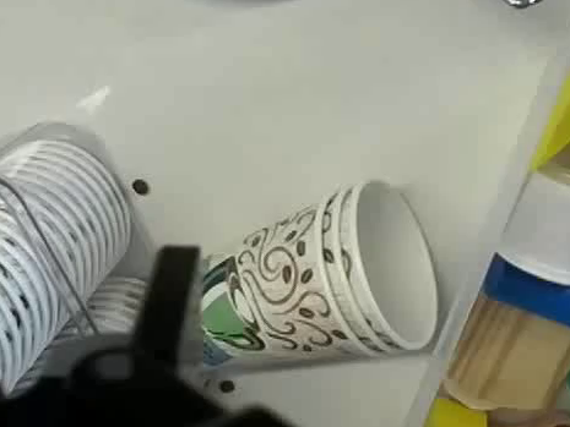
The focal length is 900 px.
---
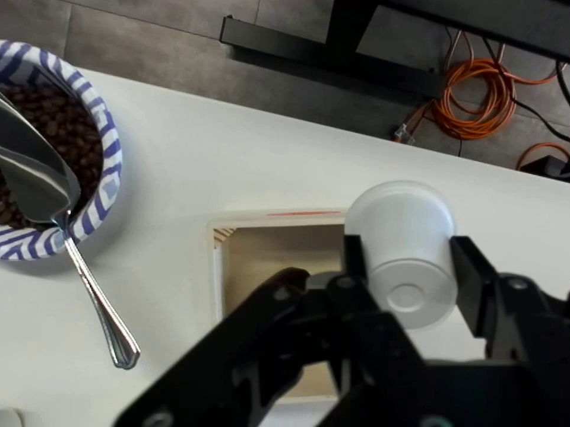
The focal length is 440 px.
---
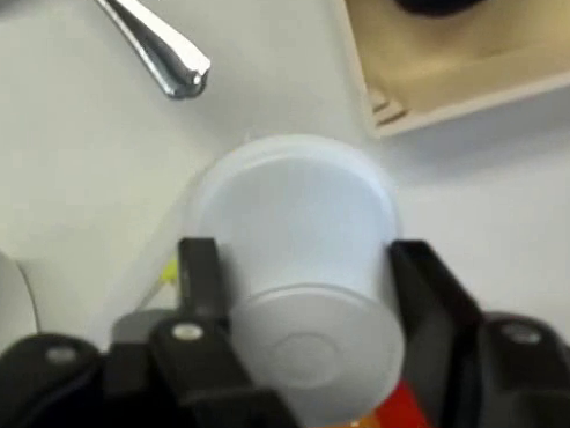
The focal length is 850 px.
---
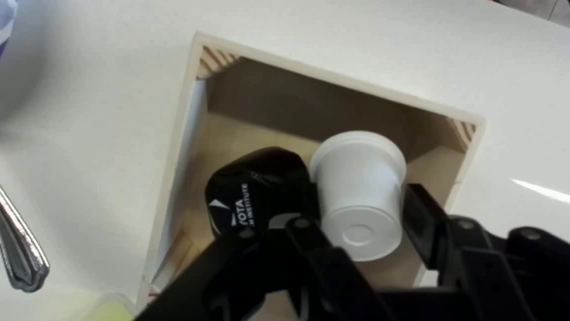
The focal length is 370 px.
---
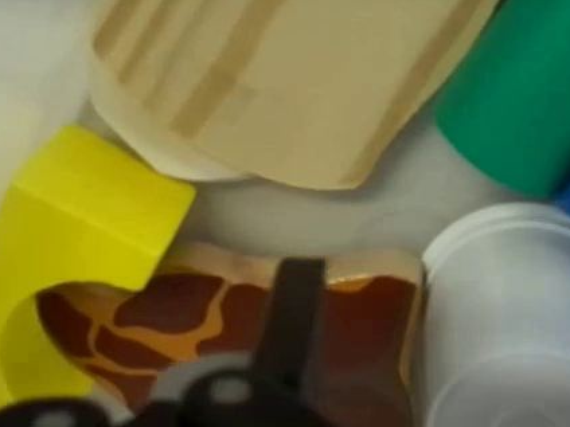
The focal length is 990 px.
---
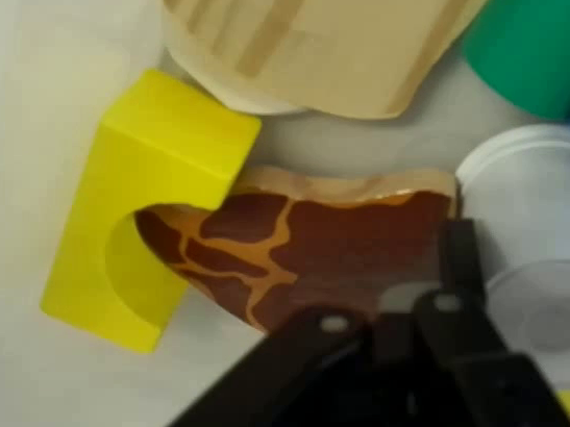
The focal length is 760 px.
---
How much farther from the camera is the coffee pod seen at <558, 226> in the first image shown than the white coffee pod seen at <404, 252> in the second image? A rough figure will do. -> 0.28 metres
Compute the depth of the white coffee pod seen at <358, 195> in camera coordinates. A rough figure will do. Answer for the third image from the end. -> 0.16 metres
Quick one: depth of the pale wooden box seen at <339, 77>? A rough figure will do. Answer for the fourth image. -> 0.20 metres
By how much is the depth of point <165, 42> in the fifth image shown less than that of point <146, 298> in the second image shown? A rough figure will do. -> 0.18 metres
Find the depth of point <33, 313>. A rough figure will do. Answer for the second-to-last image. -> 0.20 metres
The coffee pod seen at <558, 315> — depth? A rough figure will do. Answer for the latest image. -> 0.15 metres
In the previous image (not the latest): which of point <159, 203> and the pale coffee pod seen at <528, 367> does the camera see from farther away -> point <159, 203>
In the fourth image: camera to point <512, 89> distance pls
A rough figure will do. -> 0.22 metres
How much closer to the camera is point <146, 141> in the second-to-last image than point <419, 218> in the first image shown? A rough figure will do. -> 0.29 metres
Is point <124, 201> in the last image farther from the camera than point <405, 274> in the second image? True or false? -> true
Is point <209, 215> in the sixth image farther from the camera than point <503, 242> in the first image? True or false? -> false
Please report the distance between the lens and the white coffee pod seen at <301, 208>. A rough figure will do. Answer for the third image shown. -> 0.17 metres
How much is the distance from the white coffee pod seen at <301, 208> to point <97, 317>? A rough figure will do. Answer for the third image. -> 0.26 metres
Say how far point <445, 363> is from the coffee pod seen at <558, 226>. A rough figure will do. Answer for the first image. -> 0.12 metres
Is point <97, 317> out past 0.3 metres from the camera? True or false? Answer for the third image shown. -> true
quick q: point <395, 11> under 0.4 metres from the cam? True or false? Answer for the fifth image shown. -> true
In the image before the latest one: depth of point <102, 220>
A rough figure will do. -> 0.18 metres
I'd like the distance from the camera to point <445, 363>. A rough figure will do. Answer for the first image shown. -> 0.51 metres
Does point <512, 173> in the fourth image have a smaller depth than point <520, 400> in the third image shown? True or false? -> false
